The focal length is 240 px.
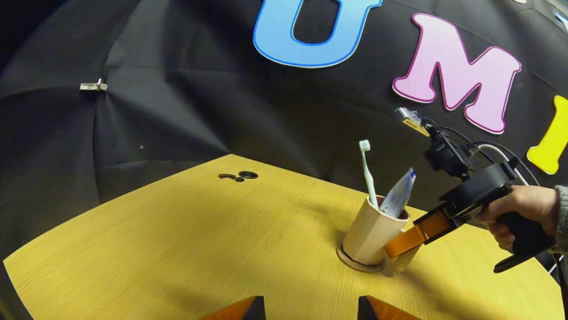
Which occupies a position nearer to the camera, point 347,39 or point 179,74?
point 347,39

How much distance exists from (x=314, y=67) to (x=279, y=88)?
116 millimetres

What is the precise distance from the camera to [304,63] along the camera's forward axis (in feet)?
1.859

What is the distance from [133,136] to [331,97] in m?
0.613

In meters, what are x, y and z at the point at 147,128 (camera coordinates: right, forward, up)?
(-0.441, 0.661, 0.133)

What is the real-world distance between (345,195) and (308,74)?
39.3 cm

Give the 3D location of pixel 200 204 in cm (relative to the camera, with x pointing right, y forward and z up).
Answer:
(-16.3, 42.4, -9.2)

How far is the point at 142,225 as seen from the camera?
1.033 ft

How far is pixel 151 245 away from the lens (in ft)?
0.908

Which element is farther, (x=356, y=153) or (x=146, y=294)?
(x=356, y=153)

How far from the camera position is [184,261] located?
0.263m

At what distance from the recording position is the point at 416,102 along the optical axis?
1.717 feet

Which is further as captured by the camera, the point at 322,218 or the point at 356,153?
the point at 356,153

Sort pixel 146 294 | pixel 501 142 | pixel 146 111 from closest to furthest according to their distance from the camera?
1. pixel 146 294
2. pixel 501 142
3. pixel 146 111

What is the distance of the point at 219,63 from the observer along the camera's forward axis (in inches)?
25.01

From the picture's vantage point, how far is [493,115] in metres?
0.447

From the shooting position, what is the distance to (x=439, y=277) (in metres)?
0.298

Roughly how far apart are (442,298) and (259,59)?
742 millimetres

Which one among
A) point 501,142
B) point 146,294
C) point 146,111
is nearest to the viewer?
point 146,294

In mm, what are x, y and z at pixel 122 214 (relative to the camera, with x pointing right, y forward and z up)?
(-286, 326, -90)

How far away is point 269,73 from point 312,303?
0.613m

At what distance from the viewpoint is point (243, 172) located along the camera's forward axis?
2.115 feet

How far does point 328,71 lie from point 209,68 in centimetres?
35.5
